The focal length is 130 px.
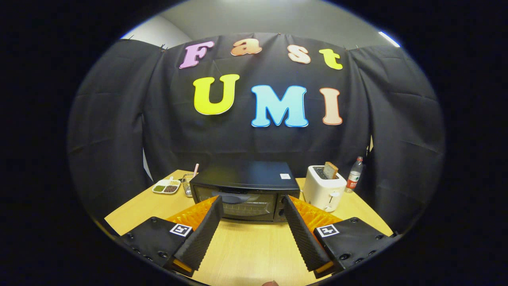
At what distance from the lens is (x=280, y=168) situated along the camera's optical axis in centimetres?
46.6

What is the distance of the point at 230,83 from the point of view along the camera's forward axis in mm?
727

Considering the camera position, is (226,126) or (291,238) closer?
(291,238)

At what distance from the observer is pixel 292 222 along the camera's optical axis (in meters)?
0.104

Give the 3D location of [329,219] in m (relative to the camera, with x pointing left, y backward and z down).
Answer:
(-0.063, -0.079, 0.075)

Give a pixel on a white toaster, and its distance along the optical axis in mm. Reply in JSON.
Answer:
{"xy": [324, 192], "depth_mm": 346}

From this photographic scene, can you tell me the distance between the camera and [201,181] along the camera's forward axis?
33.6cm

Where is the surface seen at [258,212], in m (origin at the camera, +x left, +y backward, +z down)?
(-0.003, -0.332, 0.230)

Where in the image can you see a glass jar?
[187, 185]

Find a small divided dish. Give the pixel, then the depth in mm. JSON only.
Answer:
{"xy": [167, 187], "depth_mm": 516}

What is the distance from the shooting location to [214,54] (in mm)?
684

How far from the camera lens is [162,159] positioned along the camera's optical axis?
0.807 m

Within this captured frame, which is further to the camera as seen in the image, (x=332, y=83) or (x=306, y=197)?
(x=332, y=83)

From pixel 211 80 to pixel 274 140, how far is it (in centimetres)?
63.4

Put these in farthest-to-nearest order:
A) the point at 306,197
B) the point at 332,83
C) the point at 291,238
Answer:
the point at 332,83, the point at 306,197, the point at 291,238

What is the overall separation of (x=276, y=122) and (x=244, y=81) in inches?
14.64

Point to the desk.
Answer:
[246, 246]

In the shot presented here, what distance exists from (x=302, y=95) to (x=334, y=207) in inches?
28.68

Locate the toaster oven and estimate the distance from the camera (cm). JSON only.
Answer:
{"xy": [245, 190], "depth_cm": 32.1}

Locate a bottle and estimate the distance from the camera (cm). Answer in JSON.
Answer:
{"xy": [354, 175], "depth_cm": 47.0}

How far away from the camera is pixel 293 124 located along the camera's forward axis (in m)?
0.754

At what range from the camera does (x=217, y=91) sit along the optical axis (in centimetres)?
74.0

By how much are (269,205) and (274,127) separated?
1.795ft
